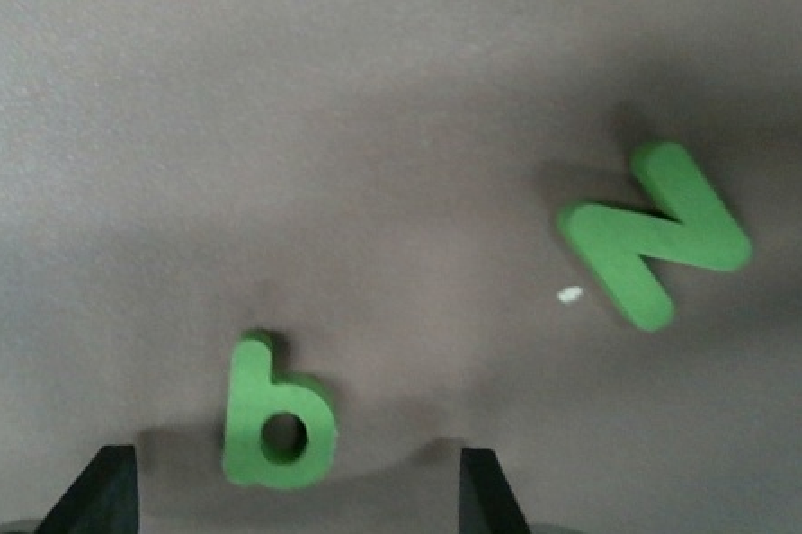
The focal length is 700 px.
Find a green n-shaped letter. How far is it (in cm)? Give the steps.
Pixel: (700, 236)
Opposite edges: (597, 278), (713, 190)
Apparent span = √((713 - 597)² + (278 - 190)²) = 146 px
Real span ≈ 3.0 cm
Distance from the camera = focal length × real span / apparent span = 700 × 3.0 / 146 = 14.4 cm
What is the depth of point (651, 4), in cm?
14.6
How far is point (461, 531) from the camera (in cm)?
15.1
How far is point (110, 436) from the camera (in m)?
0.15
